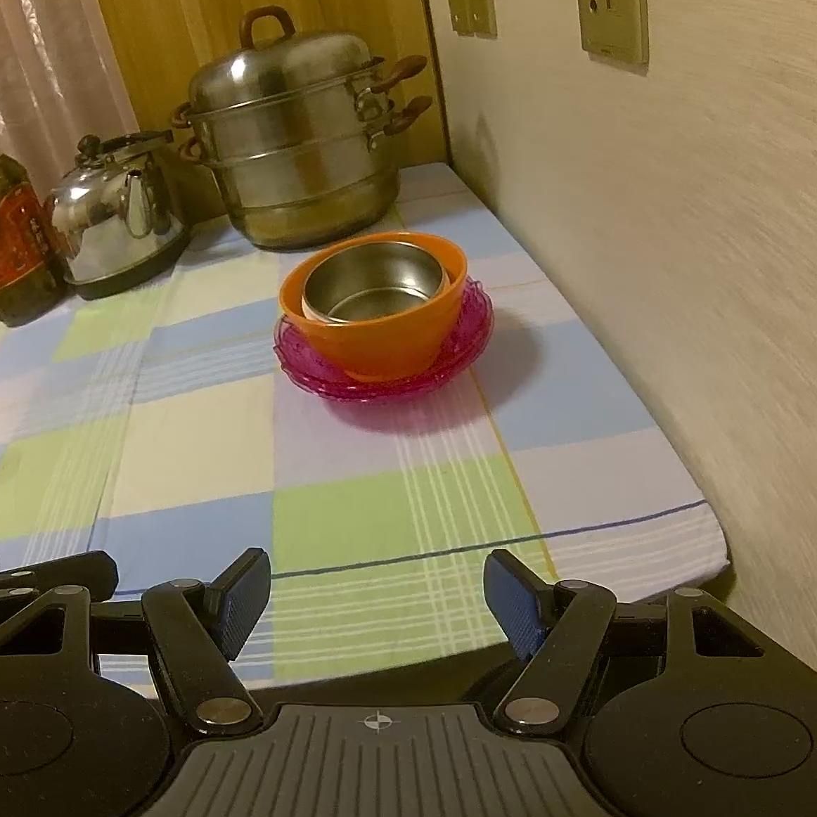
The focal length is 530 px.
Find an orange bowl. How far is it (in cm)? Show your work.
Location: (399, 345)
Edges: (280, 306), (460, 306)
Apparent size = 460 − 280 = 180 px
True size ≈ 13.6 cm
Distance from the camera = focal length × true size / apparent size = 530 × 13.6 / 180 = 40.0 cm
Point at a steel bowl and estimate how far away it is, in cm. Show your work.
Location: (364, 282)
Edges: (303, 293), (443, 267)
Apparent size = √((443 − 303)² + (293 − 267)²) = 142 px
True size ≈ 11.6 cm
Distance from the camera = focal length × true size / apparent size = 530 × 11.6 / 142 = 43.3 cm
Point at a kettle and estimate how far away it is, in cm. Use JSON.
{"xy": [114, 221], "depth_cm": 66.4}
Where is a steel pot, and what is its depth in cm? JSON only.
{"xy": [294, 120], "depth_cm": 54.3}
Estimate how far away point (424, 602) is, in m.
0.307
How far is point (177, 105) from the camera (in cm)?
70.5
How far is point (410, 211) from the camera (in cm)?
70.7
